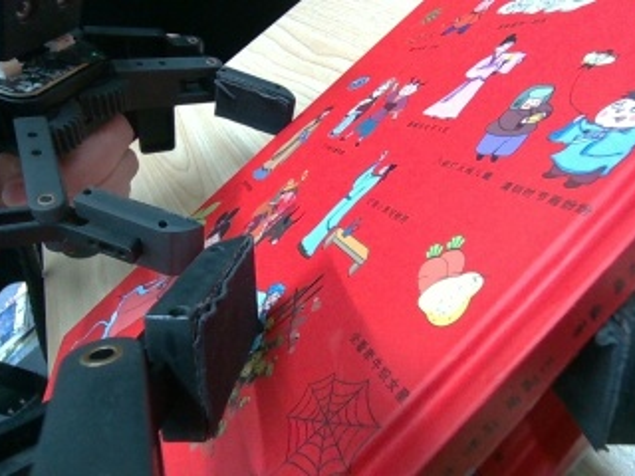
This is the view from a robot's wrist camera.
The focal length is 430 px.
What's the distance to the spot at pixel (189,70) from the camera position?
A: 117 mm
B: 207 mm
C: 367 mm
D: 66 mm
B: 207 mm
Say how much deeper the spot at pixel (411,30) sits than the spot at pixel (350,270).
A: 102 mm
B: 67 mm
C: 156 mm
A: 102 mm
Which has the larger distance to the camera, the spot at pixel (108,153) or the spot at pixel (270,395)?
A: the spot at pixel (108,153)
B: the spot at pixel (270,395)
A: the spot at pixel (108,153)
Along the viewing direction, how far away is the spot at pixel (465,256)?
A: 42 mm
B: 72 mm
B: 72 mm
